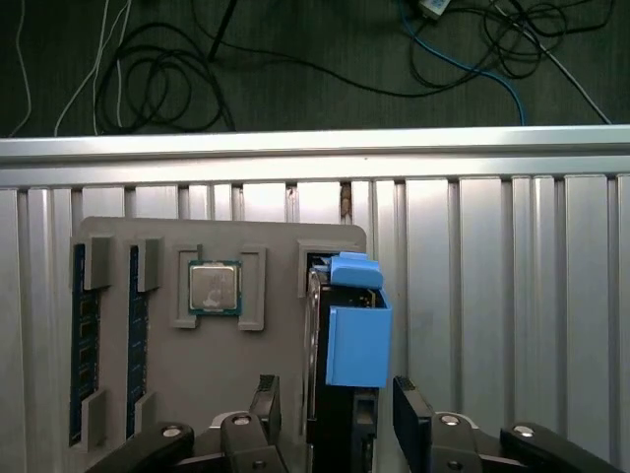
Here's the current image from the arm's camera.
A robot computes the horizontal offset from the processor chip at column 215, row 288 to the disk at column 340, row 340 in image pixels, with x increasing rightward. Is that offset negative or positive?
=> Positive
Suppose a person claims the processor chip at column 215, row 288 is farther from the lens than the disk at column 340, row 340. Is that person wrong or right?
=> Right
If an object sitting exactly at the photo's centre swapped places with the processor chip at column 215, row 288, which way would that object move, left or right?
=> Left
